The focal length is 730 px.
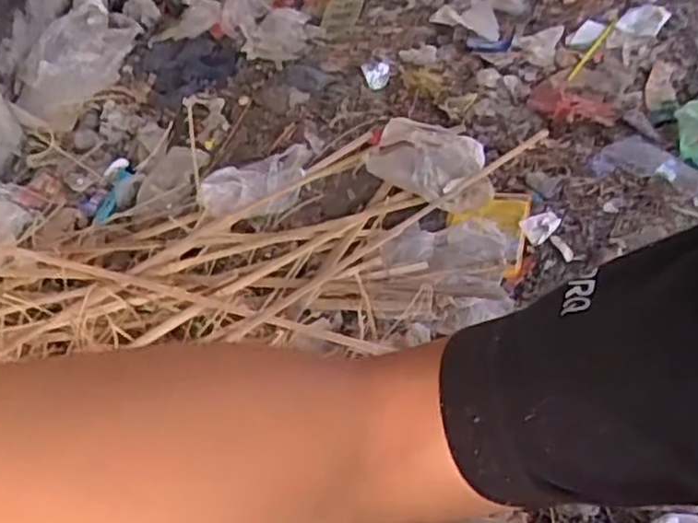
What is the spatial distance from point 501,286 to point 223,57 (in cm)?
85.0

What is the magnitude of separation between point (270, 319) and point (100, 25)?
91.3 cm

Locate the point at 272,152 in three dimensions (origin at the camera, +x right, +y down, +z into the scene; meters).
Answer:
(-0.138, -0.198, 1.338)

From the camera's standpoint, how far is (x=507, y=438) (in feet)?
0.796

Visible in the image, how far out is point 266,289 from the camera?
113.0 cm

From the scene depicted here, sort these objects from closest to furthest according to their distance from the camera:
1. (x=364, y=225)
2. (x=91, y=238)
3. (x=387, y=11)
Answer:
(x=364, y=225) < (x=91, y=238) < (x=387, y=11)

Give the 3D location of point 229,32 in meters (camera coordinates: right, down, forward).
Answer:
(-0.260, -0.498, 1.614)

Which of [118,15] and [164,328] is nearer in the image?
[164,328]

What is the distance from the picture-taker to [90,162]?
1.435m

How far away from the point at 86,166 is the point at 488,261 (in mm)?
800

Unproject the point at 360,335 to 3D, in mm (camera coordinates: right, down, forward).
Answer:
(17, 109, 1081)

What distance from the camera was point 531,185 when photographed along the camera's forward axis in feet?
3.883

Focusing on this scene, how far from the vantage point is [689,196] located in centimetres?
110.9

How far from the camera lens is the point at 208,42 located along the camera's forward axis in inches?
64.06

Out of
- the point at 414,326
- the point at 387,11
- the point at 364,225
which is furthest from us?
the point at 387,11

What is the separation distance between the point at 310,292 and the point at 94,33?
873 millimetres

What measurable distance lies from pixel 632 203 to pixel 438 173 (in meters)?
0.306

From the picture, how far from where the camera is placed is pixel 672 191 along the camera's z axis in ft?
3.680

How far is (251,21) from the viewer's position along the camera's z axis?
160.3 centimetres

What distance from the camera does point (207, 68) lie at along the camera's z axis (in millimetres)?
1521

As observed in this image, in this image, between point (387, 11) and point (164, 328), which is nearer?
point (164, 328)

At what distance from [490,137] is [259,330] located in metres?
0.529

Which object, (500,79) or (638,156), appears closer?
(638,156)
